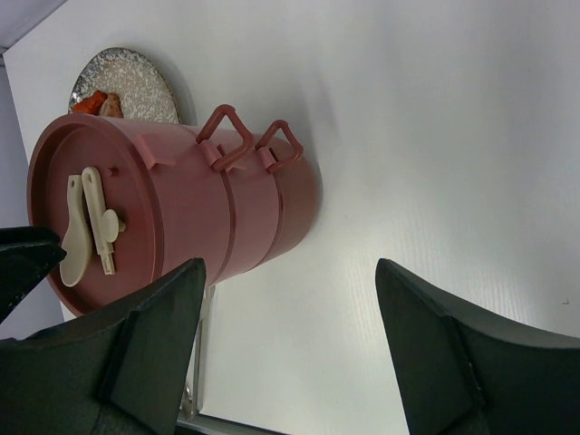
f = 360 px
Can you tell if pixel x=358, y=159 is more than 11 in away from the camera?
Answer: Yep
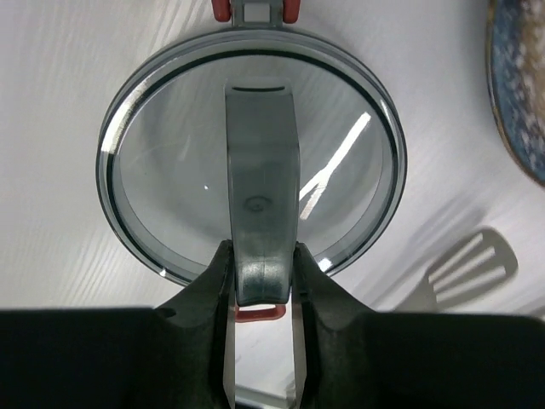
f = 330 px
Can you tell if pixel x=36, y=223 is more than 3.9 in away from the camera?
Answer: Yep
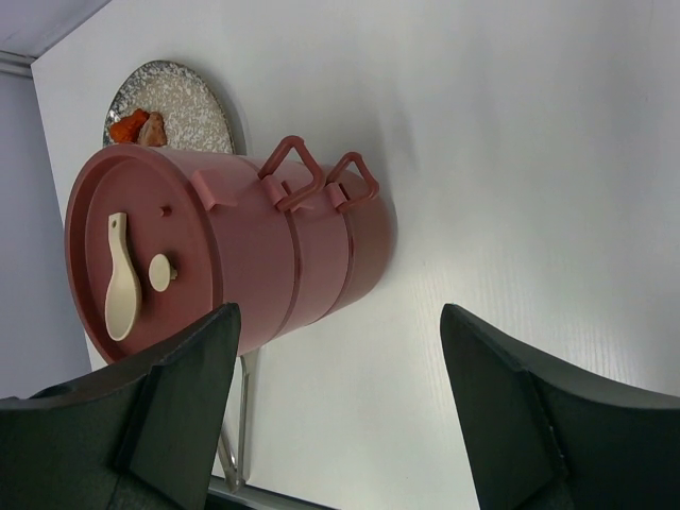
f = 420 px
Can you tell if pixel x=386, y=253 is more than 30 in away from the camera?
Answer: Nope
